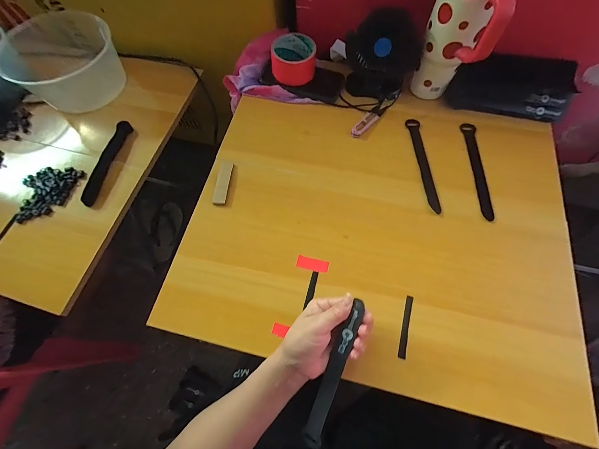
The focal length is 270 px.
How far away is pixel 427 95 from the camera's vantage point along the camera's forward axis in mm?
524

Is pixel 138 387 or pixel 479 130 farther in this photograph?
pixel 138 387

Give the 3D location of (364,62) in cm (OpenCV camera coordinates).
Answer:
(12.5, -31.1, 51.2)

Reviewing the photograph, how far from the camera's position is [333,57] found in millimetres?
575

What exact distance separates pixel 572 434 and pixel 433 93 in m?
0.550

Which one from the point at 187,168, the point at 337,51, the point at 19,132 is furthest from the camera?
the point at 187,168

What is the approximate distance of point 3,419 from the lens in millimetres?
571

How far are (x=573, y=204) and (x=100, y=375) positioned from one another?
172.3cm

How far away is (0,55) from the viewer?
57.1 centimetres

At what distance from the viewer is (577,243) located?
0.978 metres

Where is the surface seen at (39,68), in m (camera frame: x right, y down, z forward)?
(-0.714, -0.430, 0.734)

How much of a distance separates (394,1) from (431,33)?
0.089 meters

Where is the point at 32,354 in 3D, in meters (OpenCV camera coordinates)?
(-0.601, 0.294, 0.602)

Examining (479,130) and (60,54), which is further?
(60,54)

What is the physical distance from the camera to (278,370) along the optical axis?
0.322 m

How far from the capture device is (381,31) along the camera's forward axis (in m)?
0.464

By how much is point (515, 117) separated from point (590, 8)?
168 millimetres

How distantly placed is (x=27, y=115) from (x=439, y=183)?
94.0cm

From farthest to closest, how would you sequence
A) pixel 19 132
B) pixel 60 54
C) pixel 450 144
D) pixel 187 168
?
1. pixel 187 168
2. pixel 60 54
3. pixel 19 132
4. pixel 450 144

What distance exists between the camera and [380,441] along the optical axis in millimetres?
439

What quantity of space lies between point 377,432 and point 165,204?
100.9cm

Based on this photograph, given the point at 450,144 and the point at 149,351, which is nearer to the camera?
the point at 450,144

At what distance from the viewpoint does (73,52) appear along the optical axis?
820 mm
